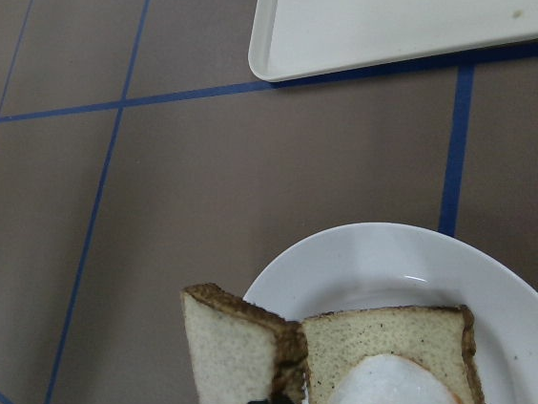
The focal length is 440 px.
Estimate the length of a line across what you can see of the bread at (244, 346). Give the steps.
Physical span ≈ 4.6 cm
Edge pixels: (191, 356), (304, 336)
Span in pixels = √((304 - 191)² + (356 - 336)²) = 115 px
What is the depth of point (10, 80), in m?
0.832
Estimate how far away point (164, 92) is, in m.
0.512
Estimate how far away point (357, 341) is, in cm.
26.8
